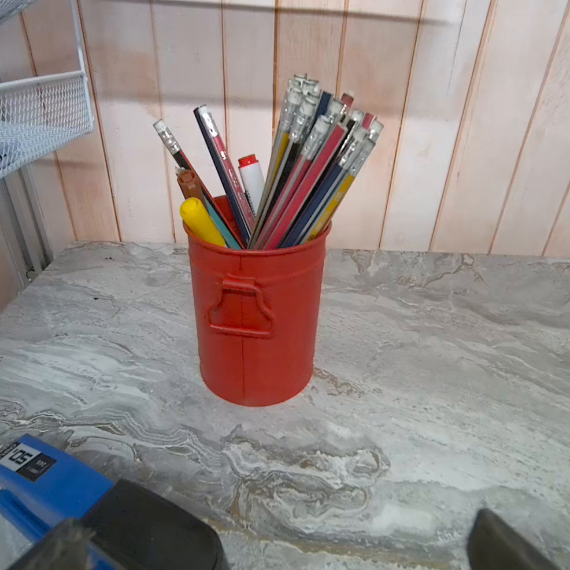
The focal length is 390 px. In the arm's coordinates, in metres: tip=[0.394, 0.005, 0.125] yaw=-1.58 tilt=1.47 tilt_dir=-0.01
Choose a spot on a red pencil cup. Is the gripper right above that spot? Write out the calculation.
Red pencil cup: pixel (258, 289)
Spot straight below the gripper: below the image
Offset right in the image ≈ -0.010 m
Offset up in the image ≈ 0.137 m
Image right, in the arm's axes = (cos(yaw), sin(yaw)) = (cos(-1.58), sin(-1.58)) = (-0.009, -1.000)
Image up, in the arm's axes = (-sin(yaw), cos(yaw)) = (1.000, -0.009)
Move = offset right · image right + offset up · image up = -0.010 · (-0.009, -1.000) + 0.137 · (1.000, -0.009) = (0.137, 0.009) m
Target = tip + move = (0.394, 0.005) + (0.137, 0.009) = (0.531, 0.014) m
Length of the move = √(0.137² + 0.009²) = 0.137 m
Lined up (within 0.02 m)? 0.137 ≥ 0.02, so no
